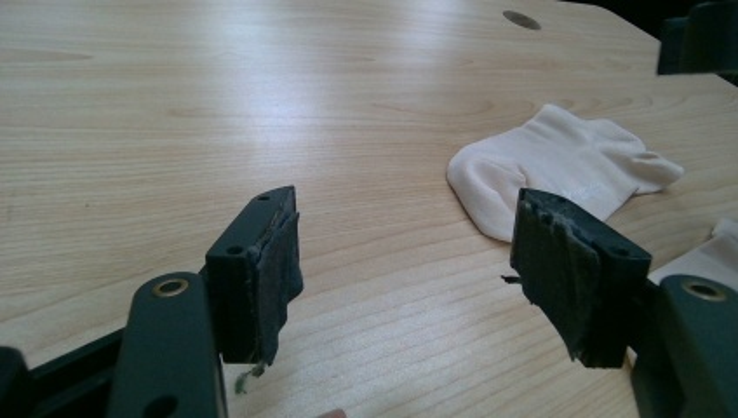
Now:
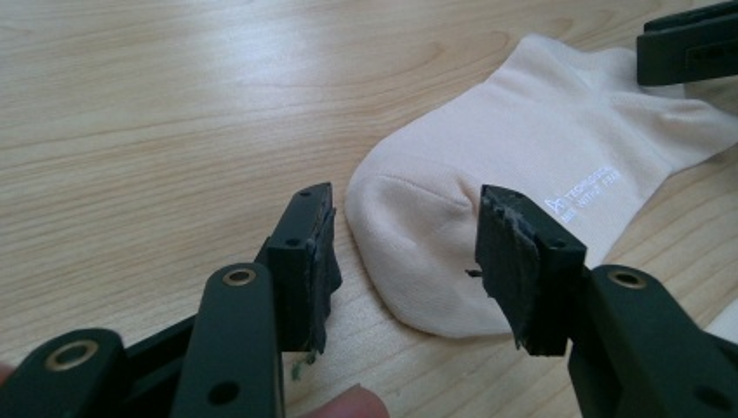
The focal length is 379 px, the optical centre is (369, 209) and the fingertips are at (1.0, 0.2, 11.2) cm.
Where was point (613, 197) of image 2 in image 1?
[603, 198]
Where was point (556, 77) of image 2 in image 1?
[566, 130]
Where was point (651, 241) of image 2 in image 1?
[626, 226]
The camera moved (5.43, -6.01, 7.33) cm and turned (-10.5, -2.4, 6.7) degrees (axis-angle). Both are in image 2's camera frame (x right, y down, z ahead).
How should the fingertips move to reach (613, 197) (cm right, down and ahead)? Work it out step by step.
Same point in image 1: (603, 198)
Lens distortion: small
Corrected for the turn = (603, 198) rotated by (10.5, 2.4, -6.7) degrees = (626, 96)
Disparity in y = 96 - 197 = -101 px
Pixels from centre = 96 - 209 = -113 px
Depth = (focal length * move down - pixels from centre * move ahead) / disparity = (379 * (-6.01) - (-113) * 7.33) / (-101) = (-2277.79 - (-828.29)) / (-101) = -1449.5 / (-101) = 14.4 cm
Right of the camera = (x - centre x) * depth / focal length = (613 - 369) * 14.4 / 379 = 9.3 cm
Down from the camera = (y - centre y) * depth / focal length = (197 - 209) * 14.4 / 379 = -0.5 cm
From the fingertips = (right, down, depth) - fingertips = (9.3, -0.5, 14.4) - (1.0, 0.2, 11.2) = (8.3, -0.7, 3.2) cm
Between the fingers? no
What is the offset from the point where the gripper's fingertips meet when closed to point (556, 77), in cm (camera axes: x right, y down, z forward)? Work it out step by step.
Same point in image 1: (566, 130)
Lens distortion: small
Corrected for the turn = (566, 130) rotated by (10.5, 2.4, -6.7) degrees = (584, 25)
Disparity in y = 25 - 77 = -52 px
Pixels from centre = 25 - 209 = -184 px
Depth = (focal length * move down - pixels from centre * move ahead) / disparity = (379 * (-6.01) - (-184) * 7.33) / (-52) = (-2277.79 - (-1348.72)) / (-52) = -929.07 / (-52) = 17.9 cm
Right of the camera = (x - centre x) * depth / focal length = (556 - 369) * 17.9 / 379 = 8.8 cm
Down from the camera = (y - centre y) * depth / focal length = (77 - 209) * 17.9 / 379 = -6.2 cm
From the fingertips = (right, down, depth) - fingertips = (8.8, -6.2, 17.9) - (1.0, 0.2, 11.2) = (7.8, -6.4, 6.7) cm
Between the fingers? no
